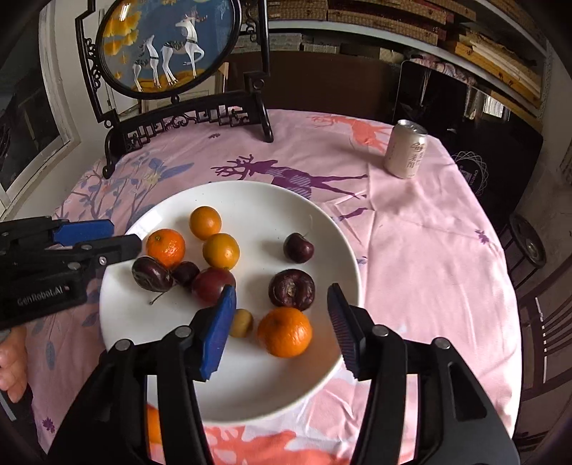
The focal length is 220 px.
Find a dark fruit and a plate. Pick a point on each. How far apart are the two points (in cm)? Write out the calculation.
Dark fruit: pixel (292, 288), depth ≈ 18.2 cm
Plate: pixel (253, 385), depth ≈ 14.4 cm
Difference in the image plane ≈ 8.2 cm
Depth difference = 18.2 - 14.4 = 3.8 cm
Straight-line distance = sqrt(difference in the image plane^2 + depth difference^2) = sqrt(8.2^2 + 3.8^2) = 9.0 cm
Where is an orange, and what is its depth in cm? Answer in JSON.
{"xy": [285, 331], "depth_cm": 14.3}
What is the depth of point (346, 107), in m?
0.894
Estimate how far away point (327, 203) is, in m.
0.274
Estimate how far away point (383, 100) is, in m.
0.806
